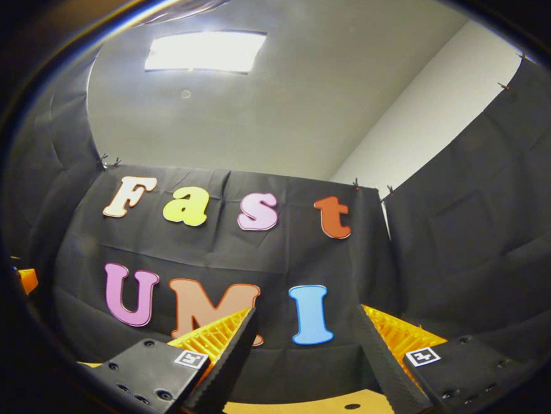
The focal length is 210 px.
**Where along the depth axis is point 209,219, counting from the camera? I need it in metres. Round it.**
That's 0.94 metres.

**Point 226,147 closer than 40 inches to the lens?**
nope

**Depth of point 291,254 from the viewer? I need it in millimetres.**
The camera is 871 millimetres from point 291,254.

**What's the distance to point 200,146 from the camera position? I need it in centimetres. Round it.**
The camera is 245 centimetres from point 200,146.

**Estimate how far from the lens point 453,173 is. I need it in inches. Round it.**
Its depth is about 30 inches.

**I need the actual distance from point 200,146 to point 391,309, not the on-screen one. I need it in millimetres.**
Looks like 2699 millimetres.

